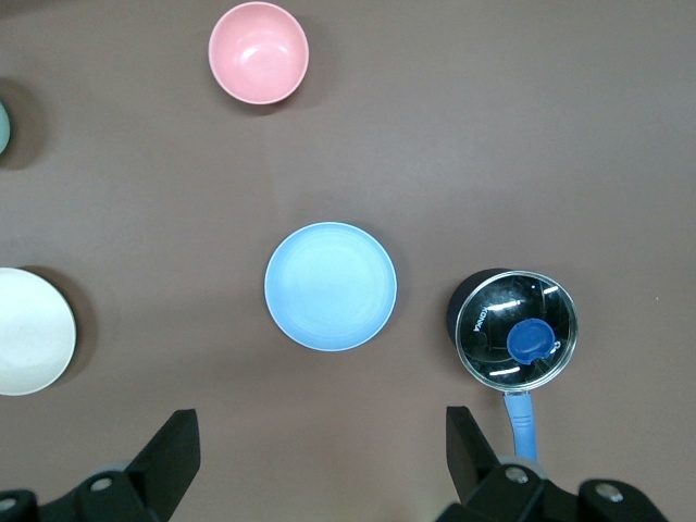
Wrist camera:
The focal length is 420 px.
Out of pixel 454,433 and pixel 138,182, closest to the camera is pixel 454,433.
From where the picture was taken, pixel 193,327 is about 669 mm away.
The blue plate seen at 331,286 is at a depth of 653 mm.
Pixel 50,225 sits 651 mm from the camera.
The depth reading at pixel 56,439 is 679 mm.
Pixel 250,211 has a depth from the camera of 651 mm.
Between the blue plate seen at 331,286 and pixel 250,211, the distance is 170 mm.
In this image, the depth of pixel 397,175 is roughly 646 mm.
